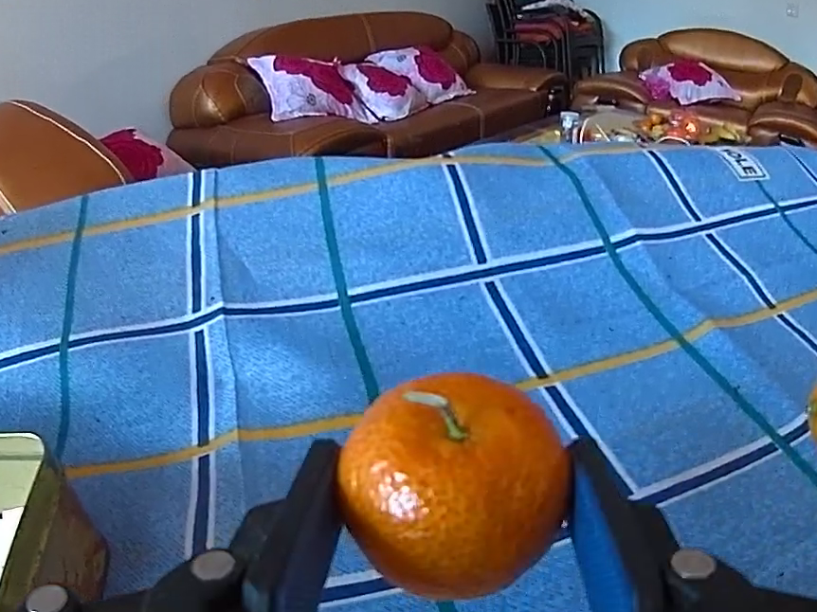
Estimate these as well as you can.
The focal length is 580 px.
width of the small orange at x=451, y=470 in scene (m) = 0.042
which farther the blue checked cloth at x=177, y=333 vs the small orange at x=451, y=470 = blue checked cloth
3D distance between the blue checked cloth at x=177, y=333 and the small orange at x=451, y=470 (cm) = 22.3
